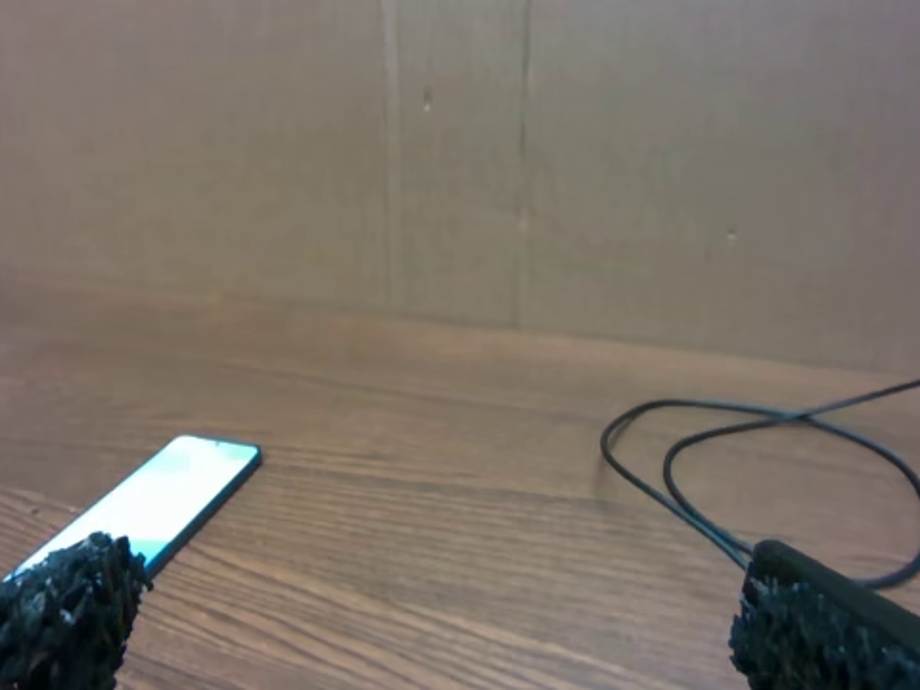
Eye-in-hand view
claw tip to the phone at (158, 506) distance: 0.36 m.
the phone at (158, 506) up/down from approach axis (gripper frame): 0.19 m down.
